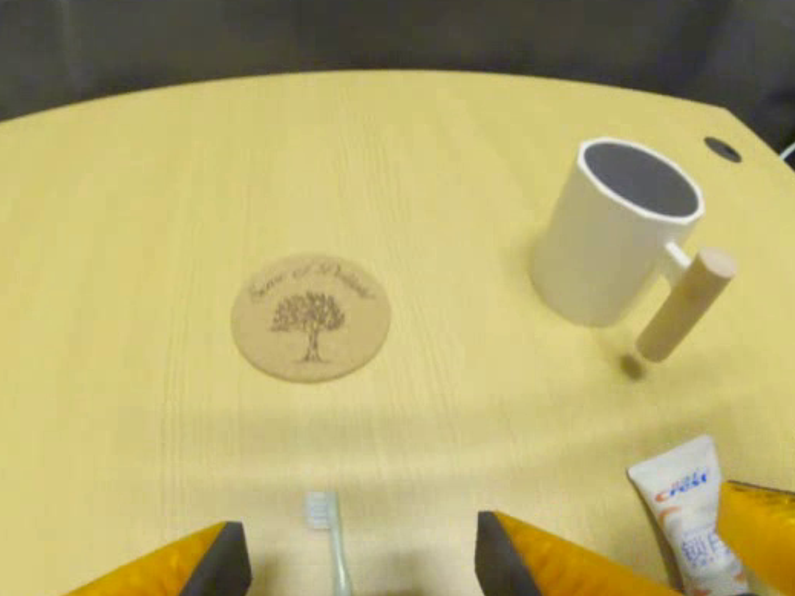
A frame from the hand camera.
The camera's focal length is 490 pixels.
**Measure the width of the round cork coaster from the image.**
94 millimeters

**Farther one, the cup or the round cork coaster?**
the round cork coaster

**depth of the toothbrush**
217 millimeters

